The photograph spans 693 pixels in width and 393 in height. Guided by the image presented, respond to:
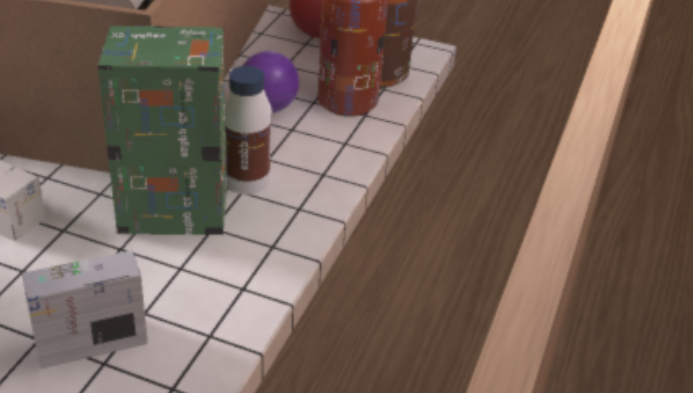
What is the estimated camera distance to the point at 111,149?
0.743 m

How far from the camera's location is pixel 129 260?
0.667 metres

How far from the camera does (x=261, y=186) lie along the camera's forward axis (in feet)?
2.801

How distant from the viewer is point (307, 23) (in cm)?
106.2

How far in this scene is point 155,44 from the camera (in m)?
0.725

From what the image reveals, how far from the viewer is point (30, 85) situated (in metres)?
0.823

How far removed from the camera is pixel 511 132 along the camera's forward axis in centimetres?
247.9

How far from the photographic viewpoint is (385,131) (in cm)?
94.9

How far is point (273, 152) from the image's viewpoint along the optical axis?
0.908 meters
